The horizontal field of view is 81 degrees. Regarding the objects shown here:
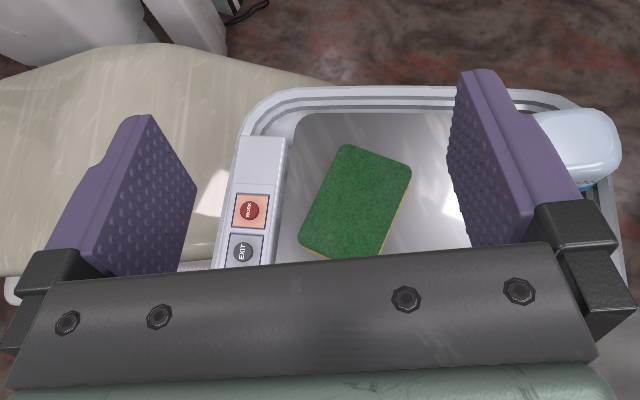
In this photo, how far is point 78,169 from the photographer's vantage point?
0.635m

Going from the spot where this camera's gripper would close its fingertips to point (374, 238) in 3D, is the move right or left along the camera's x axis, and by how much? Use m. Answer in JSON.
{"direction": "right", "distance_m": 0.046}

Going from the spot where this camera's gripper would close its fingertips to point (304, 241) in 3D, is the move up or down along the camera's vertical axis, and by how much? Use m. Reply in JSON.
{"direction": "down", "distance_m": 0.054}

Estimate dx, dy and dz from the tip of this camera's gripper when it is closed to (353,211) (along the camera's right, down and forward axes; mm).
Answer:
(31, 30, 172)

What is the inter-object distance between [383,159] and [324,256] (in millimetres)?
93

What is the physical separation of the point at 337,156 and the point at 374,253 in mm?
86

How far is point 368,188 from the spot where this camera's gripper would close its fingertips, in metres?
0.181

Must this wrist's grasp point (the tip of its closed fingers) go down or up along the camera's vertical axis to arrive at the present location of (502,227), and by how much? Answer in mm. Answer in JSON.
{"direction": "down", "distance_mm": 27}

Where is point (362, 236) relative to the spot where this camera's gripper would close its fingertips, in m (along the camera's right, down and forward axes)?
(0.037, 0.050, 0.166)

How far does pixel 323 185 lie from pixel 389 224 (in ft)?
0.204

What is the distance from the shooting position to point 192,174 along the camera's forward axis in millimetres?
630

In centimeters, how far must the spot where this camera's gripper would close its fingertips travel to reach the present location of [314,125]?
24.0

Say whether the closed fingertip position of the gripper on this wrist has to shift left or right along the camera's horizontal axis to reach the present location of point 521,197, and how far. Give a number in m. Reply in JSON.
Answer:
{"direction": "right", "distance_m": 0.046}

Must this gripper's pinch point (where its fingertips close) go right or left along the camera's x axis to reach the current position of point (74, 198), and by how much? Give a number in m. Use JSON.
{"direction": "left", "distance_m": 0.061}

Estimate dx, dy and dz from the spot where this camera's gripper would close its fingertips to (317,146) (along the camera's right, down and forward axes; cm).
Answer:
(0.1, -3.0, 22.8)

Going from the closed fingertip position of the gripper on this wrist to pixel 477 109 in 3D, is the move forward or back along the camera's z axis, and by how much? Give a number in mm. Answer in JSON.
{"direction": "back", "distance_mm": 31}

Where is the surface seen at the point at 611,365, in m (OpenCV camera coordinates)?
(0.127, 0.072, 0.165)

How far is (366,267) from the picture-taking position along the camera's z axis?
0.067 m

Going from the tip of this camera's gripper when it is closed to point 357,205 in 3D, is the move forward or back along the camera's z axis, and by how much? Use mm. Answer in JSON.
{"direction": "forward", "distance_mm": 173}

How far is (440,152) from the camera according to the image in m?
0.339
